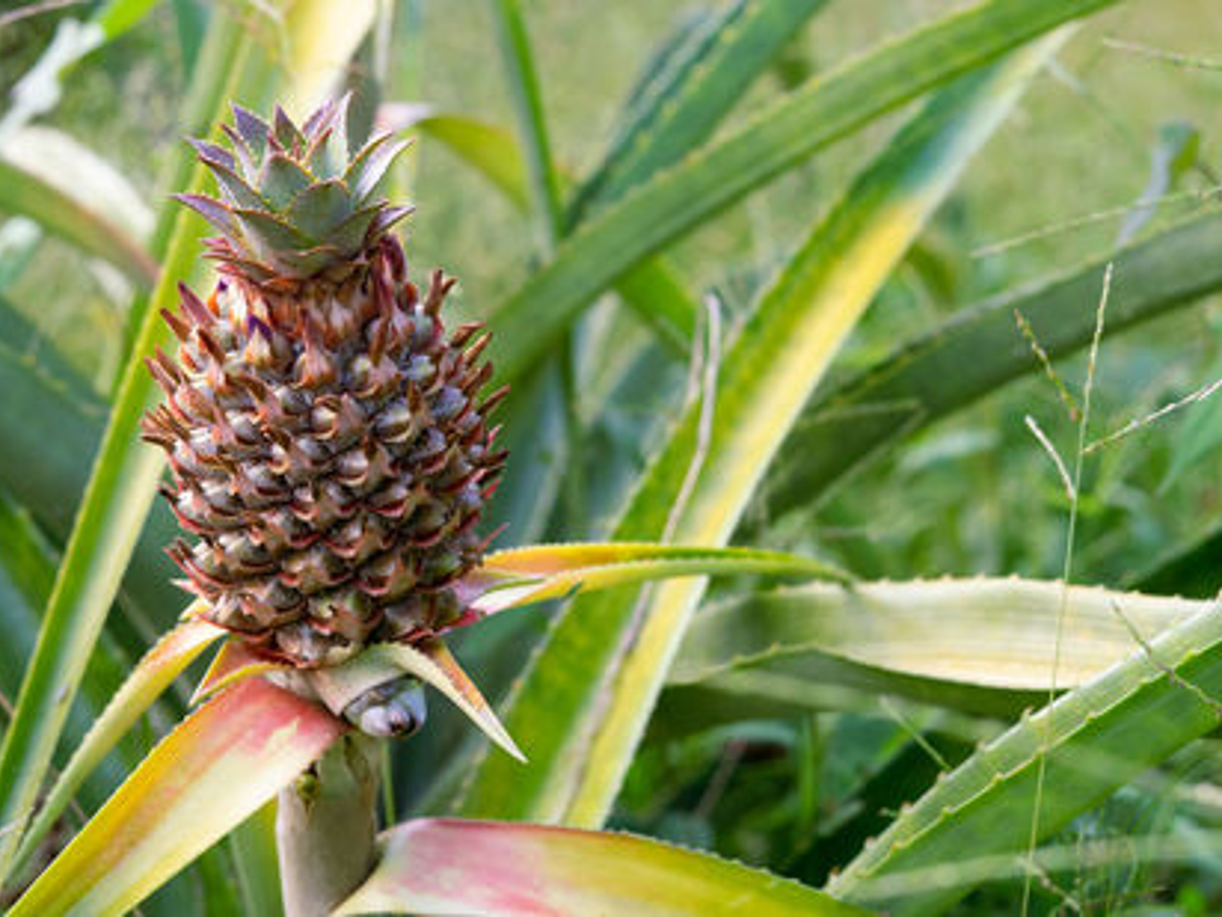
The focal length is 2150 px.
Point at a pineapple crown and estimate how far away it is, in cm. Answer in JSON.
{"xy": [295, 194], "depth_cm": 65.3}
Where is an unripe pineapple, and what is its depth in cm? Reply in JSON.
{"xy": [321, 405], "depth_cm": 67.4}
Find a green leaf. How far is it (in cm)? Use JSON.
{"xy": [87, 556], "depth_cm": 79.3}
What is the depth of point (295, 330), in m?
0.679
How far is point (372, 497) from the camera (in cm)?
68.5
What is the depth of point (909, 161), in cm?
99.8
